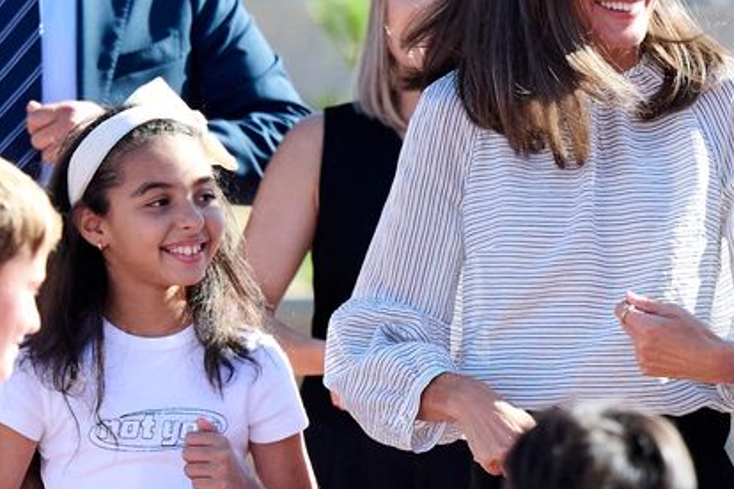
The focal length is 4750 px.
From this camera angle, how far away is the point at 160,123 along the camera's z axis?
7580 mm

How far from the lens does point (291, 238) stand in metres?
8.46

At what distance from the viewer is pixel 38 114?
7.95 metres

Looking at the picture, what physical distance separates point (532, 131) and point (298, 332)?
2.22 meters

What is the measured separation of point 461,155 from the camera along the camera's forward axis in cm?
686

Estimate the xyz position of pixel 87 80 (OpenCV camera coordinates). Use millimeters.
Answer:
(-524, -308, 8932)

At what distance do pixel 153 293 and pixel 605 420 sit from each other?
8.16 feet

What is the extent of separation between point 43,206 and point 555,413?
3.77 feet

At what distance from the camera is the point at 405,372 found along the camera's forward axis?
6541 mm

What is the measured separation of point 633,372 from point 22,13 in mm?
2555

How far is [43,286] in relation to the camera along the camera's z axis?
7.46m

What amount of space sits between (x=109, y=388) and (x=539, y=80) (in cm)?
98

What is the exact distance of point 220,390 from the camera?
737cm

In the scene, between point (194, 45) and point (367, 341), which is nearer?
point (367, 341)

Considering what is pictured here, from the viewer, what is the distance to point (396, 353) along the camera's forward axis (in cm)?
663

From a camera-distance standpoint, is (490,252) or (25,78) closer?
(490,252)

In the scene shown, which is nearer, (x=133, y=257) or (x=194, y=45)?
(x=133, y=257)

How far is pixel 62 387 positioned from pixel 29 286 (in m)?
1.28

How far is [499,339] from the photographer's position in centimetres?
676

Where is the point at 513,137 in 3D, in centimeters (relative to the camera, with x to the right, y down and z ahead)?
(21, -15, 672)

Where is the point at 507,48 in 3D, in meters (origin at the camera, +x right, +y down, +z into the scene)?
(0.20, -0.28, 6.79)
